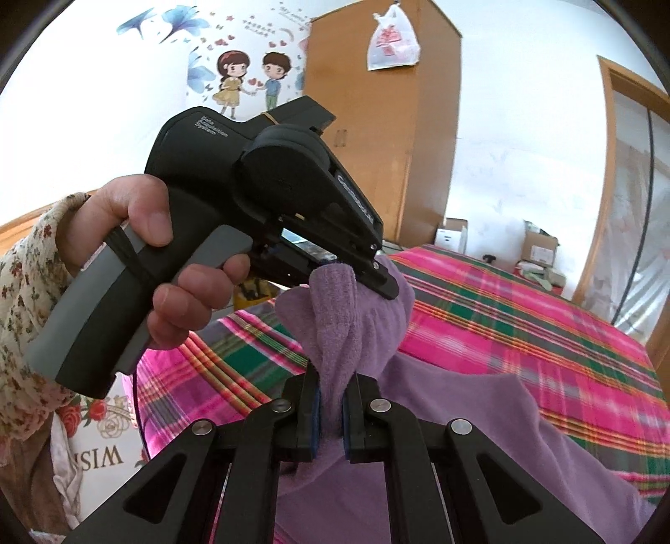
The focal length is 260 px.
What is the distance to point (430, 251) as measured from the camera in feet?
2.070

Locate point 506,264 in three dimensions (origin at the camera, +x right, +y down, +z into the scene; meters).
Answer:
(0.999, -0.135, 1.264)

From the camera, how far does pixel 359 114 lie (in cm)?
108.2

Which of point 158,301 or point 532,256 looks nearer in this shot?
point 158,301

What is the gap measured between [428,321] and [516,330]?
16.2 cm

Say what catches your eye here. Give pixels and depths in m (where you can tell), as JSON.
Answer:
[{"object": "purple fleece garment", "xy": [481, 423]}, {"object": "wooden wardrobe", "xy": [377, 146], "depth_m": 1.084}, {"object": "floral sleeve", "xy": [25, 268]}, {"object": "hanging plastic bag", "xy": [391, 40]}]

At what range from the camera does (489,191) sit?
1.232 metres

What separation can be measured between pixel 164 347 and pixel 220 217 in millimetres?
68

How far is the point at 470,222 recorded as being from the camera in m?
1.375

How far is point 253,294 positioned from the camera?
49.06 inches

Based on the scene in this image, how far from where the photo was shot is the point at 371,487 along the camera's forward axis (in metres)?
0.138

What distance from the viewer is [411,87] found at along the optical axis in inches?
33.56

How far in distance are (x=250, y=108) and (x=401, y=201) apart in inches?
40.22

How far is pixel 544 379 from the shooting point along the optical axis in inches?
9.38

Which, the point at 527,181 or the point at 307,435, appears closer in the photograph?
the point at 307,435

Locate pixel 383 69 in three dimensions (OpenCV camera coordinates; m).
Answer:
(0.238, -1.042, 0.895)

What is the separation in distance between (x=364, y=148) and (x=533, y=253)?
1008 millimetres

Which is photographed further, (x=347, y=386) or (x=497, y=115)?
(x=497, y=115)
